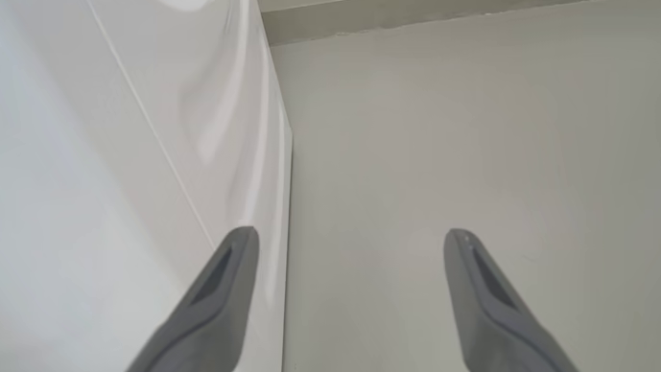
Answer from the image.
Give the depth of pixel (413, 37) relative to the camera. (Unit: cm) 85.8 cm or so.
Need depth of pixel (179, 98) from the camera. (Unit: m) About 0.269 m.
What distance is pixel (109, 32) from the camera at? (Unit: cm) Roughly 19.7 cm from the viewpoint.
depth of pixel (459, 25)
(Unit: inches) About 33.8 in.
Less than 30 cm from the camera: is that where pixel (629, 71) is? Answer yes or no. no
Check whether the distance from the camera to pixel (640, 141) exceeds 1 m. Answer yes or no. no
